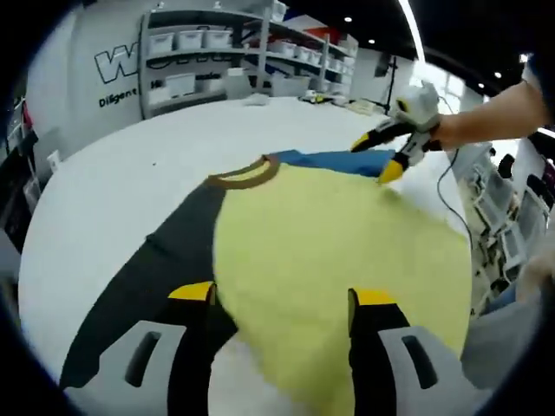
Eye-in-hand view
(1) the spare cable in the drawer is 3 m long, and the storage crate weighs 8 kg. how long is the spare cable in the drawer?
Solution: the spare cable is 3 m long.
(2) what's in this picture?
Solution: a yellow shirt with one dark sleeve and one blue sleeve is spread out on a white table, with gripper jaws in front and someone's arm with another gripper on the right.
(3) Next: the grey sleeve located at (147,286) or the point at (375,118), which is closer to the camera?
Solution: The grey sleeve located at (147,286) is nearer the lens.
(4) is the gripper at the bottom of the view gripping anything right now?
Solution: no, its jaws are open over the shirt and nothing is held between them.
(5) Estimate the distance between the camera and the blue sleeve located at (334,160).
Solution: Depth: 14.6 in.
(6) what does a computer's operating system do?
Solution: it manages the hardware and lets other programs run on the computer.
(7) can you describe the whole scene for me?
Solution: it's a bright indoor workspace with a big white table and a colour-blocked shirt laid on it. a person's arm reaches in from the right with a gripper device near the shirt. behind the table there are shelves with white bins and a wall with some lettering on it.
